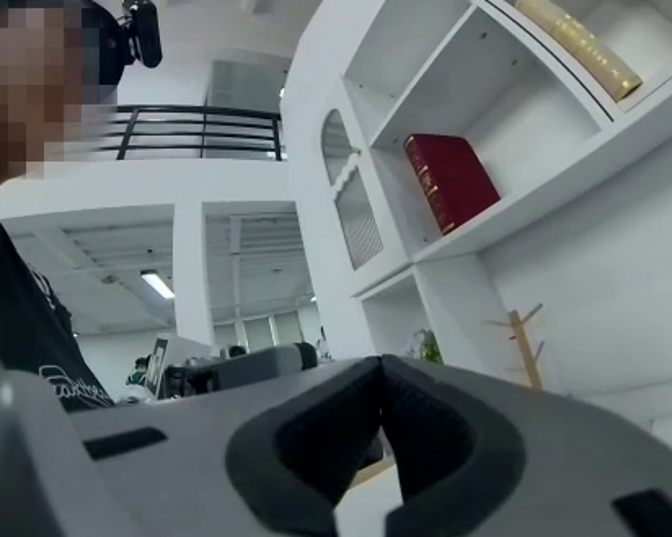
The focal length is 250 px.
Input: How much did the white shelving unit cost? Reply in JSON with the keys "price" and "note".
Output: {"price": null, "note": "The price can't be told from the photo."}
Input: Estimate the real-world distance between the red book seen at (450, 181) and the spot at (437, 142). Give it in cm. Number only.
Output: 10.3
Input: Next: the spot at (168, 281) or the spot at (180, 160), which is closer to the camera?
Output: spot at (180, 160)
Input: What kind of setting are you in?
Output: An indoor room with white walls
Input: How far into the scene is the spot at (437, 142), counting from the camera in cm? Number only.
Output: 44.1
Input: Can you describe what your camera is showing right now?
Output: A tilted, low view past dark gripper jaws shows white shelves holding books on the right, a person in a dark top at the left edge, and a black railing on an upper level behind.
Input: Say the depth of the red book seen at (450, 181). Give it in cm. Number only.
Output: 41.2
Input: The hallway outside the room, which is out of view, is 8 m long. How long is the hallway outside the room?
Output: 8 m
